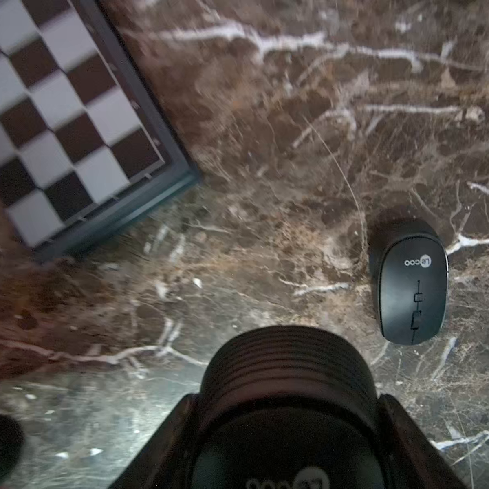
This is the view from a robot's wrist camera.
Estimate the camera's range to the black mouse at pixel (409, 267). Report lengths in centimeters. Digits only. 21.2
Before I do anything, I need to know how wide the black mouse at pixel (409, 267) is. Report lengths in centimeters. Digits only. 5.8
